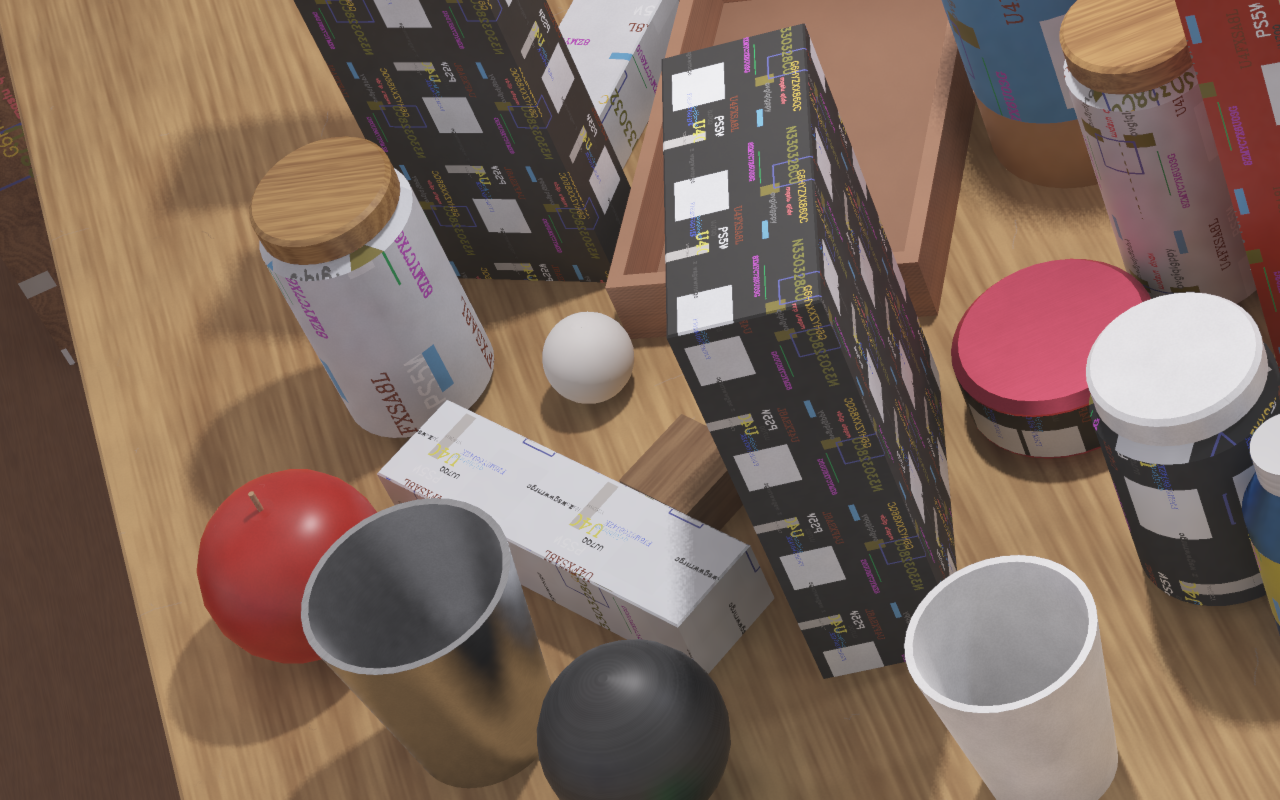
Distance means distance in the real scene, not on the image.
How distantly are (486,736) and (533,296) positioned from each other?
276 millimetres

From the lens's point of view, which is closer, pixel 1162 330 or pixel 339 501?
pixel 1162 330

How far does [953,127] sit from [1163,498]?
0.294 meters

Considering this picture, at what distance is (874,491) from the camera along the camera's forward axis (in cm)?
131.9

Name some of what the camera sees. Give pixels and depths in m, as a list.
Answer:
- jar (1185, 438): 1.289 m
- block (686, 474): 1.466 m

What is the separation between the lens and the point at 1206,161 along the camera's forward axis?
140.0cm

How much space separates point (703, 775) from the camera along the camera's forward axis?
4.394ft

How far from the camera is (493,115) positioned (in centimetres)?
152.5

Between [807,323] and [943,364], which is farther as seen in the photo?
[943,364]

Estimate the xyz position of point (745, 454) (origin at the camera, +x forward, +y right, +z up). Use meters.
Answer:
(1.304, 0.039, -0.020)

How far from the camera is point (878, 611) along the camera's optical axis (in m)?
1.370

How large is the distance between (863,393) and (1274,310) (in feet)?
0.582

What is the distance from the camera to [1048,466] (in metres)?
1.437

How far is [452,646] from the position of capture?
1.345 m

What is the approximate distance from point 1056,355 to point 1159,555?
0.379 ft

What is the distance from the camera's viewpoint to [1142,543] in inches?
53.22

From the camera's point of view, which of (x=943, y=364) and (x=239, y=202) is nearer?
(x=943, y=364)

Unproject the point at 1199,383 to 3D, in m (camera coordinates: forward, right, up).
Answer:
(1.291, 0.204, 0.006)
